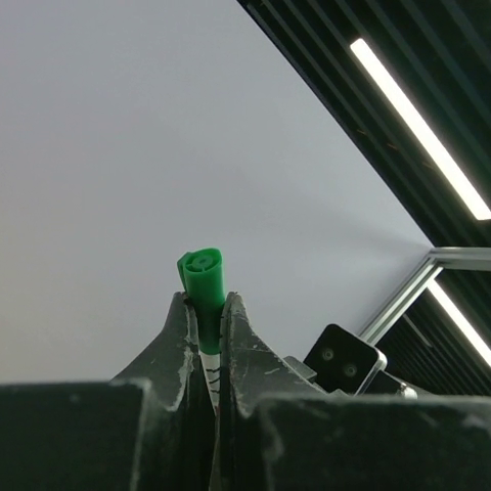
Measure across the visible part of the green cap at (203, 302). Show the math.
Physical size ≈ 3.2 cm
Edges: (198, 250), (209, 354)
Size in the image = √((209 − 198)² + (354 − 250)²) = 105 px
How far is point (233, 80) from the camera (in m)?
0.82
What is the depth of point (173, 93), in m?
0.79
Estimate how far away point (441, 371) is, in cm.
426.6
